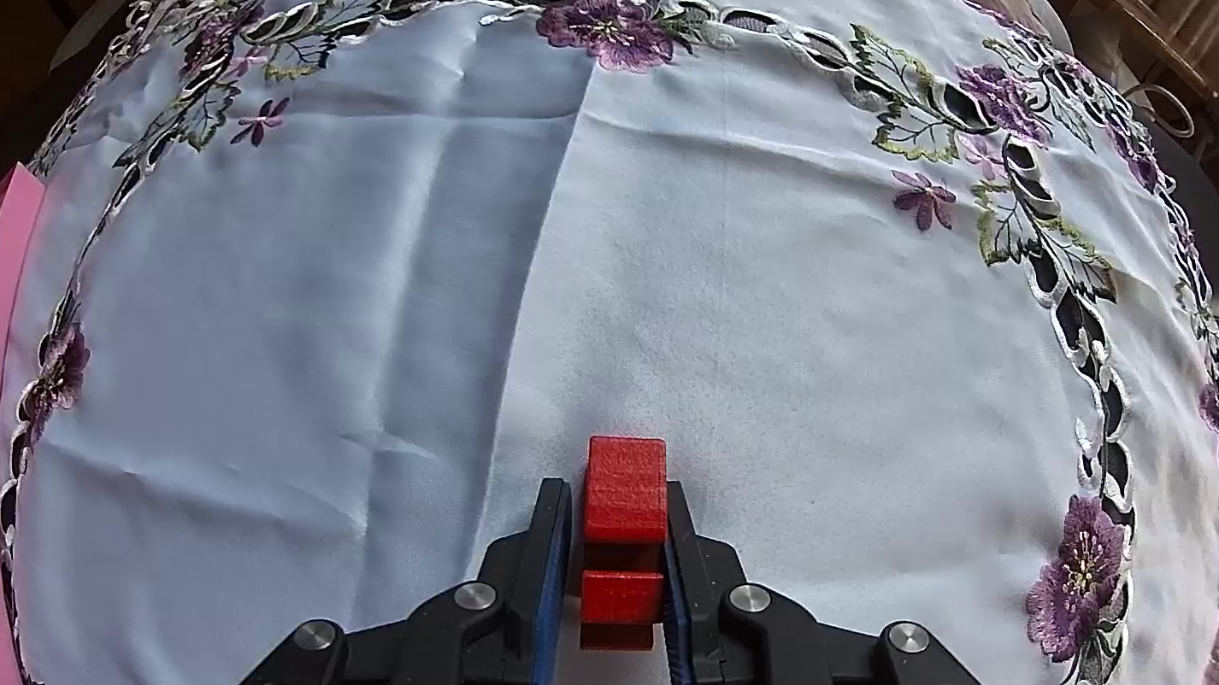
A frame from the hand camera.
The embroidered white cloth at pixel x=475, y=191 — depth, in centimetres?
15.5 centimetres
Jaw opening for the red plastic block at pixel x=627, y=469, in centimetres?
1.6 centimetres
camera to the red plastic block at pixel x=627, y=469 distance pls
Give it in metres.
0.102 metres
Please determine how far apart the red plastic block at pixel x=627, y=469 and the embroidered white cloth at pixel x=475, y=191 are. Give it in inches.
4.0 inches
